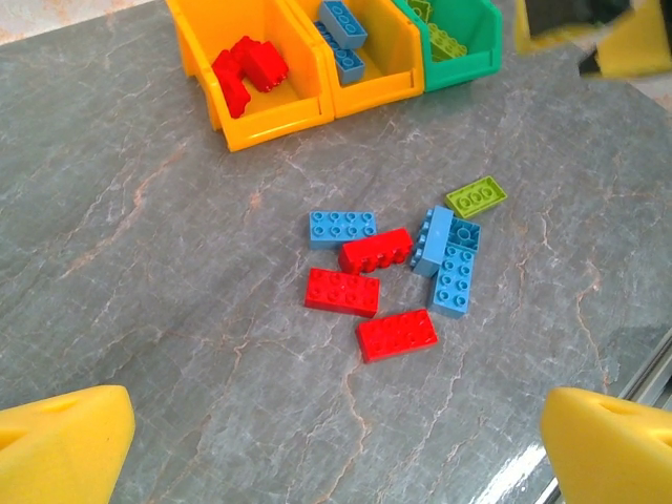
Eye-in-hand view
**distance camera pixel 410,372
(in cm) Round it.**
36 centimetres

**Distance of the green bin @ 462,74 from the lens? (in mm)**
500 millimetres

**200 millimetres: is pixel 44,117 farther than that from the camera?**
Yes

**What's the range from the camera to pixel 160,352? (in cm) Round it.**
34 centimetres

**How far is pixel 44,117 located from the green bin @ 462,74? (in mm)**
475 millimetres

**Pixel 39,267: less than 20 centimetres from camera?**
No

